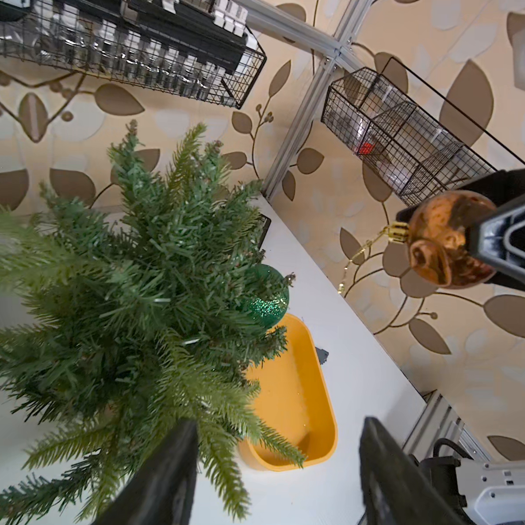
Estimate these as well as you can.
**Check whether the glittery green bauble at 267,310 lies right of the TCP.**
No

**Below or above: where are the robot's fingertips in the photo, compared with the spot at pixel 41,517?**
Above

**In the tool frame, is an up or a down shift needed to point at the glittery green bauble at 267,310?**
Down

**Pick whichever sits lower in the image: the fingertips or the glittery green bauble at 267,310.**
The fingertips

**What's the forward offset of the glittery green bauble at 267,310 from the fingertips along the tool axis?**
Approx. 13.8 cm

